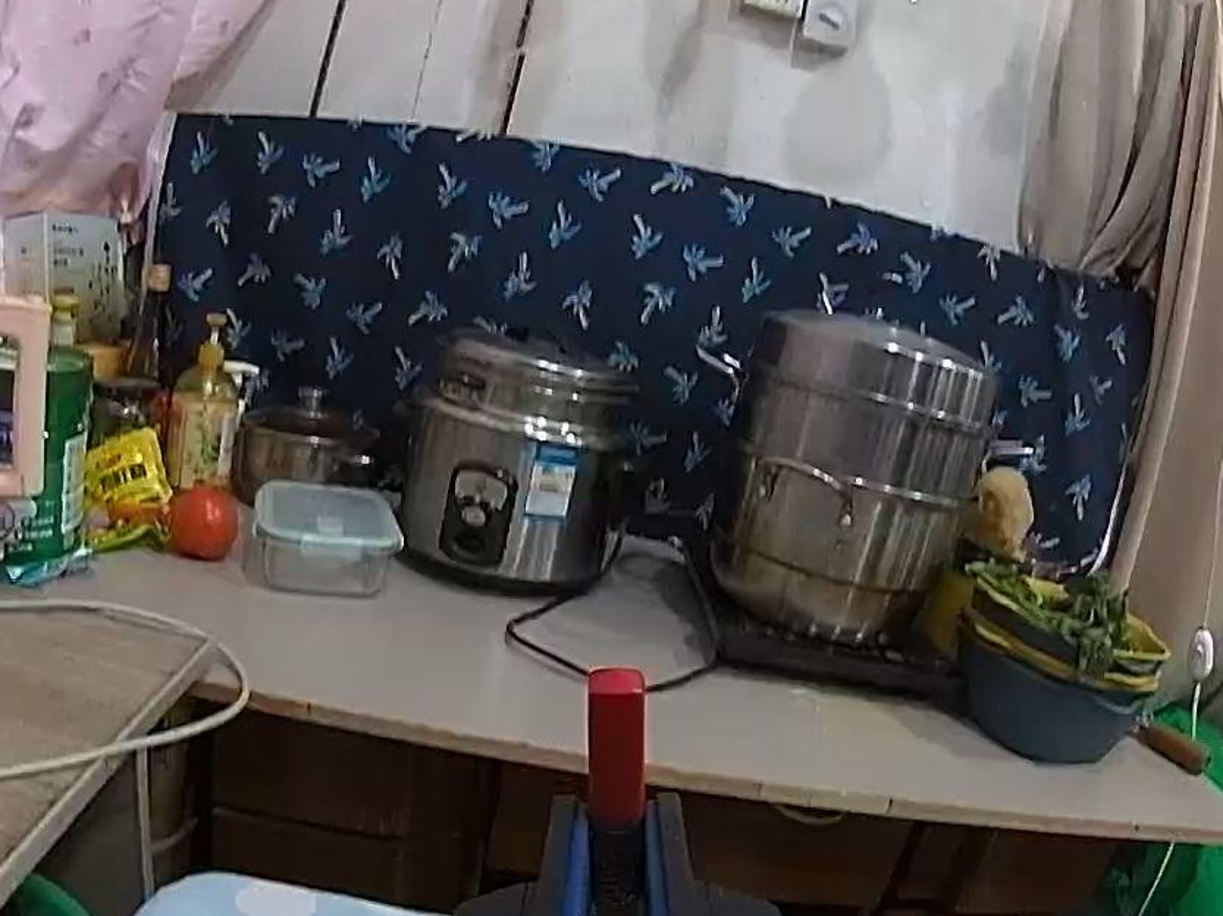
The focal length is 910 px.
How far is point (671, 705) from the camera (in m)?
0.808
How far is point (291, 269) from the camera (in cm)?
113.3
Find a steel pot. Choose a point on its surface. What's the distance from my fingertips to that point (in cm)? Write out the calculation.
Where the fingertips would meet: at (613, 819), depth: about 13.1 cm
Steel pot: at (861, 455), depth: about 86.0 cm
Forward = object depth - fingertip depth = 86.0 - 13.1 = 72.9 cm
Right of the fingertips: about 24.2 cm
Down from the fingertips: about -16.0 cm
Total distance = sqrt(forward^2 + right^2 + down^2) = sqrt(72.9^2 + 24.2^2 + (-16.0)^2) = 78.5 cm
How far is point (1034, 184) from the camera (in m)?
1.218
